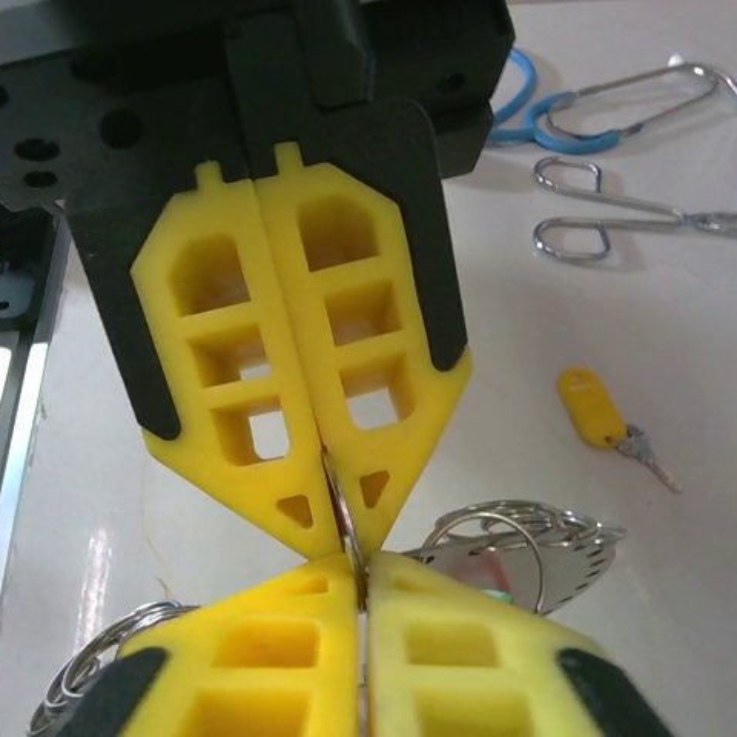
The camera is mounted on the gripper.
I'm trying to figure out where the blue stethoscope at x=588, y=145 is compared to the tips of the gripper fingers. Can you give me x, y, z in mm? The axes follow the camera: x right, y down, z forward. (165, -192, 332)
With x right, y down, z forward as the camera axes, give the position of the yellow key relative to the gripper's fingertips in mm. (116, -8, 197)
